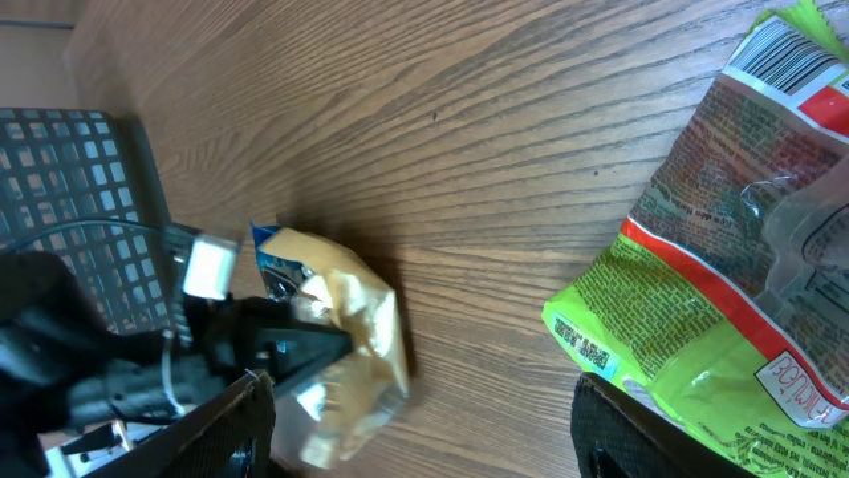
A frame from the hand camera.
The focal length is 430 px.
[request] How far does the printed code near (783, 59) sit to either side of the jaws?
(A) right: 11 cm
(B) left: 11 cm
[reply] (A)
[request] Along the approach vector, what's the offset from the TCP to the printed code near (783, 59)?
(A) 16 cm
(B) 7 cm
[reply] (B)
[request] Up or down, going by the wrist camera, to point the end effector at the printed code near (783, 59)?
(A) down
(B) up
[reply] (B)
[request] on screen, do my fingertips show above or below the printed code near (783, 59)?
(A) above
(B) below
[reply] (B)
